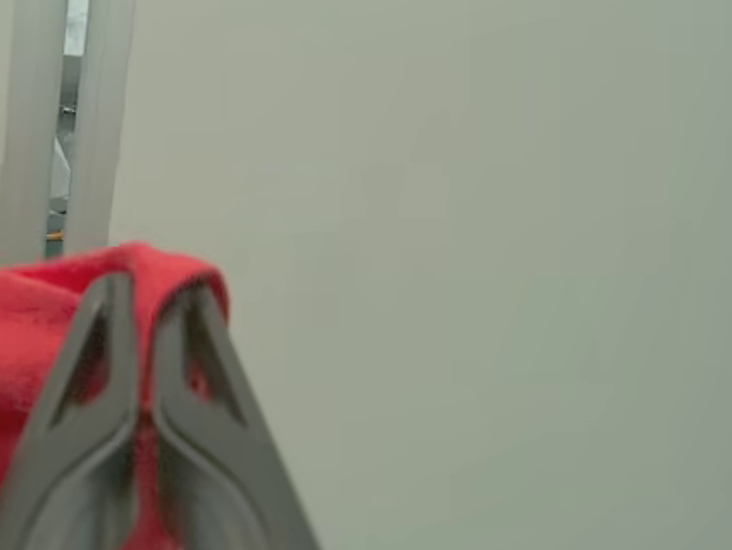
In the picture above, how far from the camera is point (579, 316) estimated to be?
2.223 feet

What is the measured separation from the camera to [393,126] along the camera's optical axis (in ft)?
2.064

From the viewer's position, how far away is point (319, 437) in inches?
25.49

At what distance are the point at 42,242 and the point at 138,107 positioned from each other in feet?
0.393

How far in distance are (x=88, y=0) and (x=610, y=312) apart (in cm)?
43.6

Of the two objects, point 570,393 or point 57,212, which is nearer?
point 57,212

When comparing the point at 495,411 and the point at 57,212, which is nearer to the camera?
the point at 57,212

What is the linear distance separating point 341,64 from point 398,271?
0.154 metres

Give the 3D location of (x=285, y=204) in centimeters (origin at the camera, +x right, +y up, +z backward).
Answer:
(-5.7, 5.0, -61.9)

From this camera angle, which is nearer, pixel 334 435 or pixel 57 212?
pixel 57 212

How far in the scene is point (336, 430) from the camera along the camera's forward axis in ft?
2.131

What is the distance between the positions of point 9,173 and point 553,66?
0.393 meters

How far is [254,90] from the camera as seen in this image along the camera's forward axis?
603mm

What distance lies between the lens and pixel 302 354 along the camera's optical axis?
2.087 ft

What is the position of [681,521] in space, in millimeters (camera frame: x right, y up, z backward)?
(223, -180, -717)

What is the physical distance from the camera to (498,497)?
0.684 meters

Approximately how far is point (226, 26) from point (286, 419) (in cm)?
28.8

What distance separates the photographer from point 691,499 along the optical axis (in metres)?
0.716

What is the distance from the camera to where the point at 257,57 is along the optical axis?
1.969ft

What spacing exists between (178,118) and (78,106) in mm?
73

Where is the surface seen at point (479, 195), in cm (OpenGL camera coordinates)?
(7.8, 5.7, -64.9)
